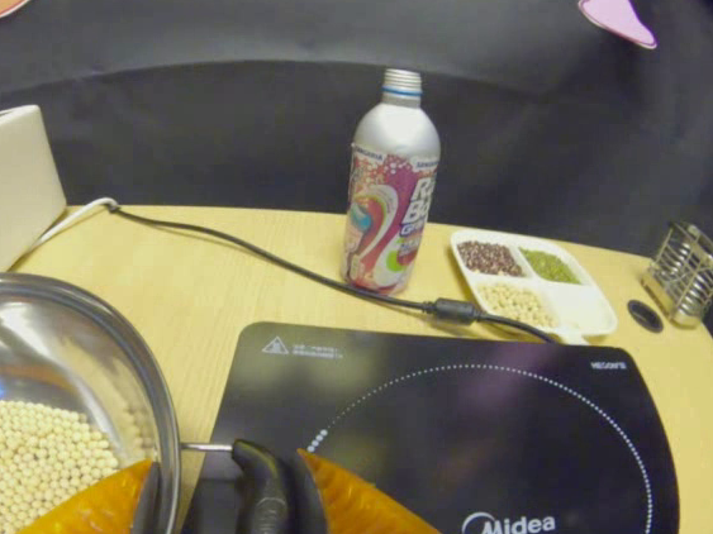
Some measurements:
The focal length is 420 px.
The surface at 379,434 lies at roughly 0.17 meters from the camera.
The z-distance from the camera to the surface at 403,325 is 0.32 meters.
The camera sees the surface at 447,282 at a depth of 0.37 meters.
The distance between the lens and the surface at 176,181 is 0.55 meters.
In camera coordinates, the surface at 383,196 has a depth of 0.30 meters.
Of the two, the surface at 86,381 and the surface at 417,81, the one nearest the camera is the surface at 86,381.
